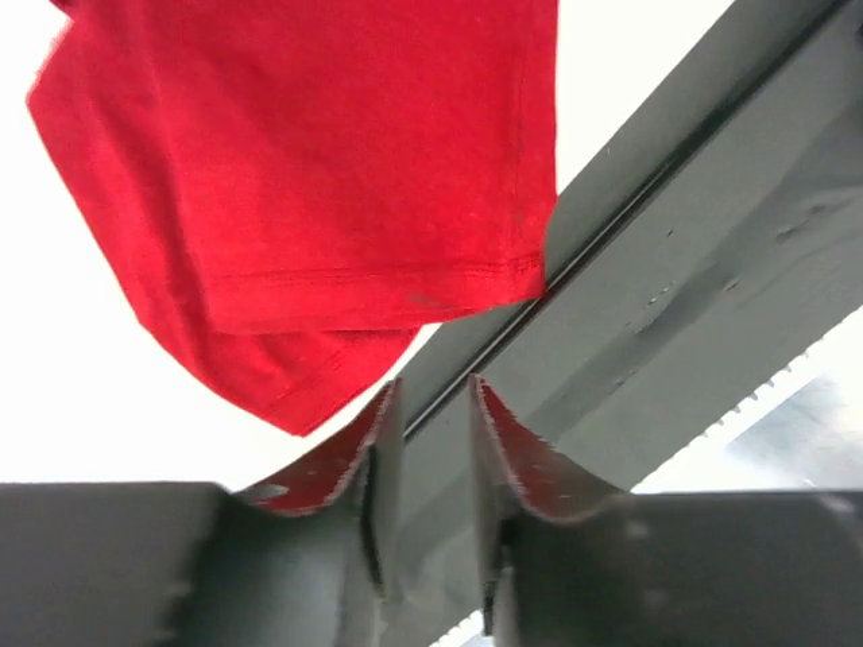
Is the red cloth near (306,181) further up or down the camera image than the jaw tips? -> Up.
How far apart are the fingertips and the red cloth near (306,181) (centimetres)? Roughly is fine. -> ~15 cm.
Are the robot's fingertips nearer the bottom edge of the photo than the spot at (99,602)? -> No.
